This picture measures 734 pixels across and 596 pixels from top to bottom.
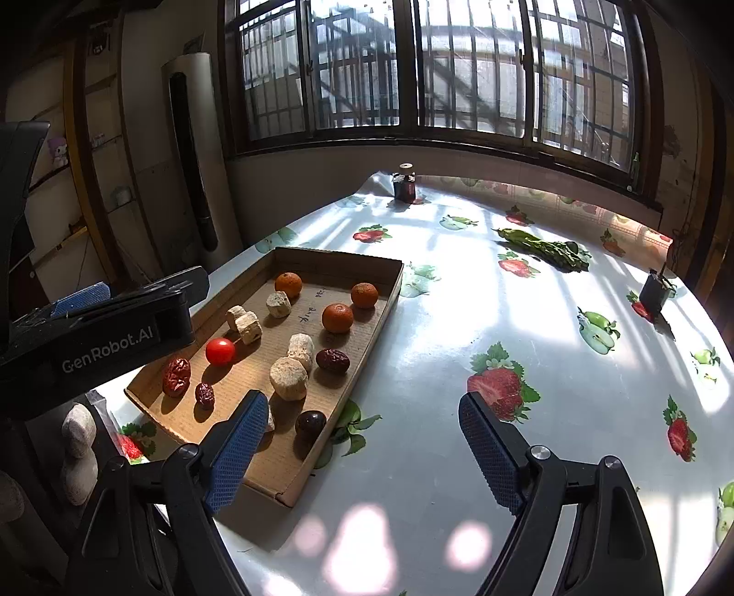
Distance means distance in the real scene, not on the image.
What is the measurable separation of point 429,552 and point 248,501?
13.4 centimetres

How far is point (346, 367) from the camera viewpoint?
0.253 metres

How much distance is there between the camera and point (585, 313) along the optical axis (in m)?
0.303

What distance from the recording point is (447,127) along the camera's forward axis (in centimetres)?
115.9

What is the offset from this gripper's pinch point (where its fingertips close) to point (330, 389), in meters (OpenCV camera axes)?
(-0.030, 0.028, 0.117)

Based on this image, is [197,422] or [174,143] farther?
[174,143]

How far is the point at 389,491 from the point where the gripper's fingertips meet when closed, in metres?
0.100

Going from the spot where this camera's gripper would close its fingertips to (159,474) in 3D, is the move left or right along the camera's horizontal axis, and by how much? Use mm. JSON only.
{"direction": "left", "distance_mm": 61}

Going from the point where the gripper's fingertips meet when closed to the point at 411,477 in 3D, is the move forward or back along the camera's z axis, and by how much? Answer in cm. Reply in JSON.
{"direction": "forward", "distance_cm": 5.1}

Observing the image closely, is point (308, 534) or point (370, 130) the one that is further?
point (370, 130)

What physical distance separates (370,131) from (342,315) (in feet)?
4.765

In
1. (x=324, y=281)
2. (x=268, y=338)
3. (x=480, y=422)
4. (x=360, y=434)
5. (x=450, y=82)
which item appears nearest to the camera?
(x=480, y=422)

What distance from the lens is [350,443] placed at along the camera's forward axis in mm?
206

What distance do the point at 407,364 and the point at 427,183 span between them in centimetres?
60.9

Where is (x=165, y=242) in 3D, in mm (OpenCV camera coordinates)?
(-1395, -525, 1593)

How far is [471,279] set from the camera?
37.3 cm

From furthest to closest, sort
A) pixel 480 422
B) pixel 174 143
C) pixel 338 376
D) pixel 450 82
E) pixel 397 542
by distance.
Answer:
pixel 174 143 → pixel 450 82 → pixel 338 376 → pixel 397 542 → pixel 480 422

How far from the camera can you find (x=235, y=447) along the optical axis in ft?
0.257

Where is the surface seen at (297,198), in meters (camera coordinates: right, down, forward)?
(-0.407, -0.748, 1.634)

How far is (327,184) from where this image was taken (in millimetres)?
1487

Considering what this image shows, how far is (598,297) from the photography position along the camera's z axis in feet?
1.077

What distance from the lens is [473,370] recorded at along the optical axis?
25.3 cm

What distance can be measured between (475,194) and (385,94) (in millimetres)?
1036

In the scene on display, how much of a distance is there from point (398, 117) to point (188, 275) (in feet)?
5.068

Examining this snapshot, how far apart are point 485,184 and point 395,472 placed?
698 mm

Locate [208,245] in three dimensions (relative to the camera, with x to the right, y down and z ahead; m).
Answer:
(-1.078, -0.504, 1.723)

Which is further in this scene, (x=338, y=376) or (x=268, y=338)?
(x=268, y=338)
